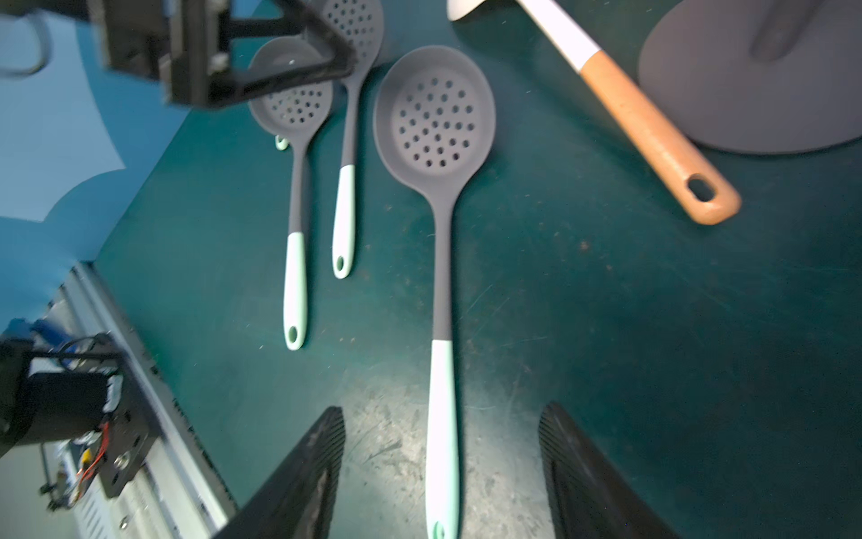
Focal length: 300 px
<question>How far apart are the fingertips and the handle at (294, 266) in inches?</question>
<answer>9 in.</answer>
